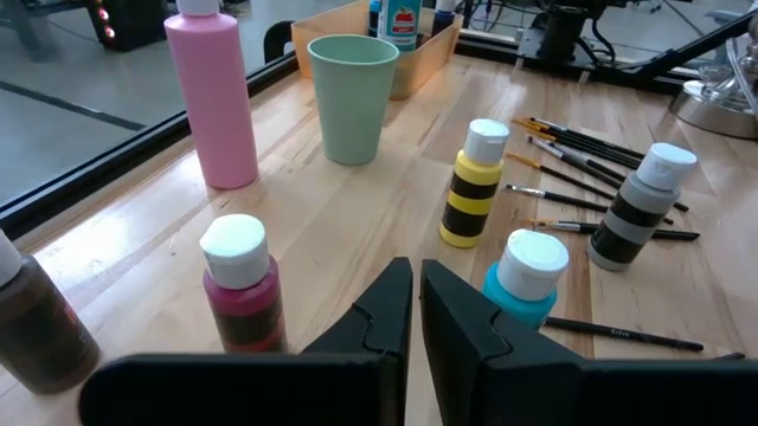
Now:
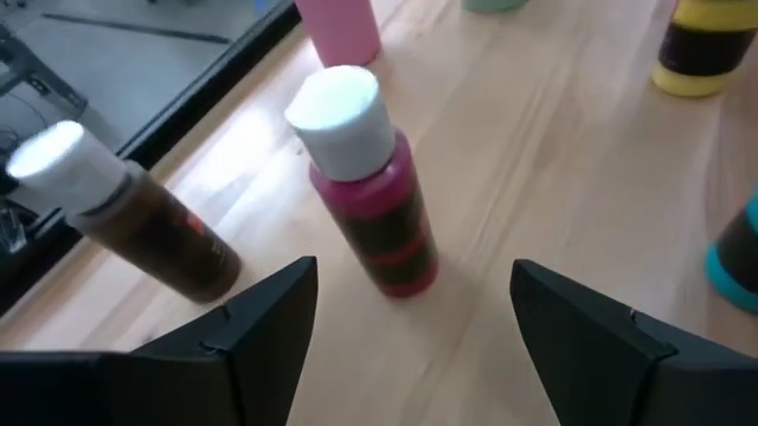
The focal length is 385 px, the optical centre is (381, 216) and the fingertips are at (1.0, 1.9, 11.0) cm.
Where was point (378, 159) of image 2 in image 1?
[256, 277]
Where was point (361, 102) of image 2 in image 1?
[253, 243]
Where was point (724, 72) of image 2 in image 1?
[474, 235]
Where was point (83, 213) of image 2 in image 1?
out of view
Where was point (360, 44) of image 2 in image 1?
[242, 170]
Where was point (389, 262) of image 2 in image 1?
[251, 350]
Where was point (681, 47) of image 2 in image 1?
[452, 218]
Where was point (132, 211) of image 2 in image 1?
[18, 298]
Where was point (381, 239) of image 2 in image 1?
[248, 333]
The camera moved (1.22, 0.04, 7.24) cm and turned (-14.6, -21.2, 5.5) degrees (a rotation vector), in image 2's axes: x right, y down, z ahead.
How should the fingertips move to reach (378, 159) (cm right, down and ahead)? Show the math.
In image 1: (256, 277)
Lens distortion: small
With the camera's turn undone = (256, 277) rotated by (14.6, 21.2, -5.5) degrees = (405, 181)
Disparity in x = 405 - 378 = 27 px
Pixels from centre = 405 - 381 = 24 px
Depth = (focal length * move right - pixels from centre * move ahead) / disparity = (385 * 1.22 - 24 * 7.24) / 27 = (469.7 - 173.76) / 27 = 295.94 / 27 = 11.0 cm
Right of the camera = (x - centre x) * depth / focal length = (378 - 381) * 11.0 / 385 = -0.1 cm
Down from the camera = (y - centre y) * depth / focal length = (159 - 216) * 11.0 / 385 = -1.6 cm
From the fingertips = (right, down, depth) - fingertips = (-0.1, -1.6, 11.0) - (1.0, 1.9, 11.0) = (-1.1, -3.5, 0.0) cm
Would closing now pinch that exact spot? no
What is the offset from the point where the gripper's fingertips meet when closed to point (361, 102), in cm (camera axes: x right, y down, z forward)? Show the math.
In image 1: (253, 243)
Lens distortion: small
With the camera's turn undone = (253, 243) rotated by (14.6, 21.2, -5.5) degrees = (398, 149)
Disparity in y = 149 - 102 = 47 px
Pixels from centre = 149 - 216 = -67 px
Depth = (focal length * move down - pixels from centre * move ahead) / disparity = (385 * 0.04 - (-67) * 7.24) / 47 = (15.4 - (-485.08)) / 47 = 500.48 / 47 = 10.6 cm
Right of the camera = (x - centre x) * depth / focal length = (361 - 381) * 10.6 / 385 = -0.6 cm
Down from the camera = (y - centre y) * depth / focal length = (102 - 216) * 10.6 / 385 = -3.1 cm
From the fingertips = (right, down, depth) - fingertips = (-0.6, -3.1, 10.6) - (1.0, 1.9, 11.0) = (-1.6, -5.0, -0.4) cm
Would closing now pinch that exact spot? no
